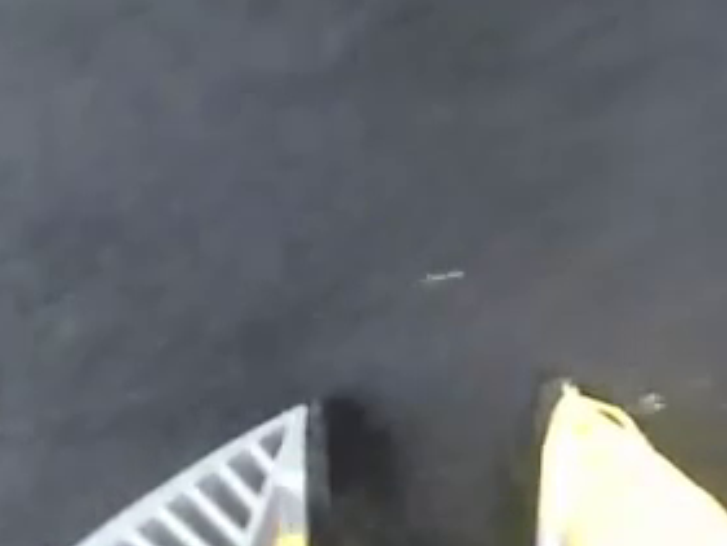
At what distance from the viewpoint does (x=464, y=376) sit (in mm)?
123

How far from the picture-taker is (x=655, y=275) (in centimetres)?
12.2

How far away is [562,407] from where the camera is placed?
4.67 inches

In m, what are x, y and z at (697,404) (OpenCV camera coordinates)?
(0.035, 0.014, 0.122)

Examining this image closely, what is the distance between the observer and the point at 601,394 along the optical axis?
0.400 feet

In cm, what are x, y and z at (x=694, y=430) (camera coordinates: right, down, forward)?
(3.4, 1.6, 12.2)

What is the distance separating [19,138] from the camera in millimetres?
127

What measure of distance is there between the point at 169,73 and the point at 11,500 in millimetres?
48

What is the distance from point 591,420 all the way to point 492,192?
25 mm

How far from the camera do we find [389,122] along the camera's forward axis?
0.123m

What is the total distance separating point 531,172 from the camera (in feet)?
0.402

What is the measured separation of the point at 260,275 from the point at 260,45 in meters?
0.025

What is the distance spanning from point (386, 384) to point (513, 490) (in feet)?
0.056

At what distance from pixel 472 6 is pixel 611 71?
1.6cm

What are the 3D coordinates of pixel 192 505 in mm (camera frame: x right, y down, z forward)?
(-16, 21, 108)

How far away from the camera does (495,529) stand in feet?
0.402

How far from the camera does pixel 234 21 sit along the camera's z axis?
0.126 m

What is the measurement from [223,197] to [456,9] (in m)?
0.032
